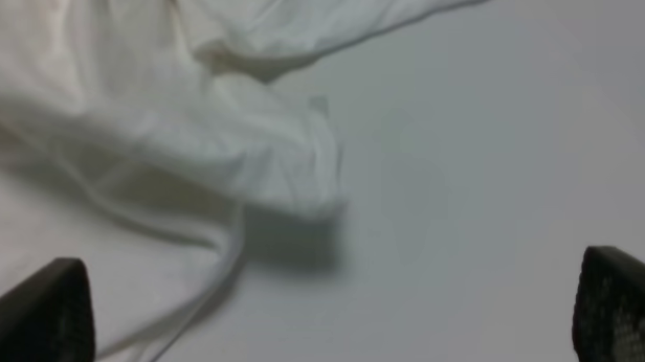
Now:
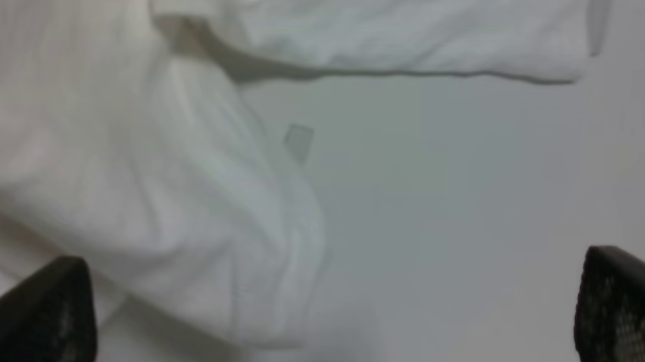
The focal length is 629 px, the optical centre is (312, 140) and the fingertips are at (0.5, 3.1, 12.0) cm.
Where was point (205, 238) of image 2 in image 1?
[255, 146]
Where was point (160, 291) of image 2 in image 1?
[243, 187]
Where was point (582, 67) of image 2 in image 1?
out of view
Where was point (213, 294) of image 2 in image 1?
[274, 182]
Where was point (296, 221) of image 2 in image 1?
[316, 133]
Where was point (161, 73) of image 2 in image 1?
[209, 85]
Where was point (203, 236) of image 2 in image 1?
[253, 146]
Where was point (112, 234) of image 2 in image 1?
[200, 154]
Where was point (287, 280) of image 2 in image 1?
[318, 163]
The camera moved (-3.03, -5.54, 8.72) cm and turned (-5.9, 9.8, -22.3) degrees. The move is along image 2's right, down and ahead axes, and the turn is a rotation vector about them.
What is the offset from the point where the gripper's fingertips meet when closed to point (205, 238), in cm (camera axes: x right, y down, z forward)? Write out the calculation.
Same point in image 1: (255, 146)
Lens distortion: small
Corrected for the turn = (255, 146) rotated by (5.9, -9.8, 22.3) degrees = (161, 38)
Parallax in y = 38 − 238 = -200 px
Pixels from centre = 38 − 140 = -102 px
Depth = (focal length × move down − pixels from centre × move ahead) / parallax = (629 × (-5.54) − (-102) × 8.72) / (-200) = (-3484.66 − (-889.44)) / (-200) = -2595.22 / (-200) = 13.0 cm
Right of the camera = (x − centre x) × depth / focal length = (205 − 312) × 13.0 / 629 = -2.2 cm
Down from the camera = (y − centre y) × depth / focal length = (238 − 140) × 13.0 / 629 = 2.0 cm
Offset = (right, down, depth) − fingertips = (-2.2, 2.0, 13.0) − (0.5, 3.1, 12.0) = (-2.7, -1.1, 1.0) cm
Would closing now pinch that exact spot? maybe
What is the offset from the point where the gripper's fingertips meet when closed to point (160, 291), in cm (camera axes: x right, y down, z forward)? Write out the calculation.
Same point in image 1: (243, 187)
Lens distortion: small
Corrected for the turn = (243, 187) rotated by (5.9, -9.8, 22.3) degrees = (133, 72)
Parallax in y = 72 − 291 = -219 px
Pixels from centre = 72 − 140 = -68 px
Depth = (focal length × move down − pixels from centre × move ahead) / parallax = (629 × (-5.54) − (-68) × 8.72) / (-219) = (-3484.66 − (-592.96)) / (-219) = -2891.7 / (-219) = 13.2 cm
Right of the camera = (x − centre x) × depth / focal length = (160 − 312) × 13.2 / 629 = -3.2 cm
Down from the camera = (y − centre y) × depth / focal length = (291 − 140) × 13.2 / 629 = 3.2 cm
Offset = (right, down, depth) − fingertips = (-3.2, 3.2, 13.2) − (0.5, 3.1, 12.0) = (-3.7, 0.1, 1.2) cm
Would closing now pinch that exact spot? maybe
